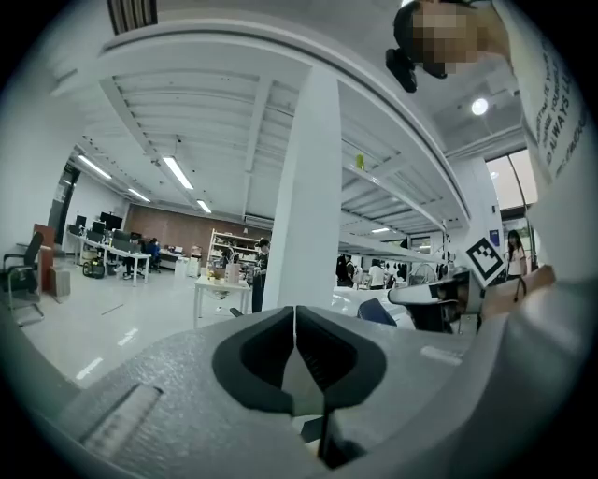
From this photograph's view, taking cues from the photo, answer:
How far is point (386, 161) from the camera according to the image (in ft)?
5.933

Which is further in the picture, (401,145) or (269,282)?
(401,145)

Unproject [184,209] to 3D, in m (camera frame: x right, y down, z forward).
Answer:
(-3.843, -0.970, 4.079)

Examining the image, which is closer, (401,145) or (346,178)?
(346,178)

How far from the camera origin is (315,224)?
0.504m

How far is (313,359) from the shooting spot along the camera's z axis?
2.96 inches

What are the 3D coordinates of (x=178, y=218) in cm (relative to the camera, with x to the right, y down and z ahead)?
(-403.7, -64.7, 402.7)

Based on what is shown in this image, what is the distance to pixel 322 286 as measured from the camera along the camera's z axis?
0.488 meters

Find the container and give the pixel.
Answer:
(302,387)

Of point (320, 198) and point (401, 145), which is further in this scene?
point (401, 145)

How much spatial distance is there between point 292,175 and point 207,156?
2632 millimetres

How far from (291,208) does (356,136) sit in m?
1.787

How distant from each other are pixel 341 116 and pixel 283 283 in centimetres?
166.8

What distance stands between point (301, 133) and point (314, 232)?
439mm

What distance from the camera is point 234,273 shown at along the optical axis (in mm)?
2029

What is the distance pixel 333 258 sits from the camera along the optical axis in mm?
519

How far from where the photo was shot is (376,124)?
3.546 feet

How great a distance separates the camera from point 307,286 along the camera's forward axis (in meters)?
0.466
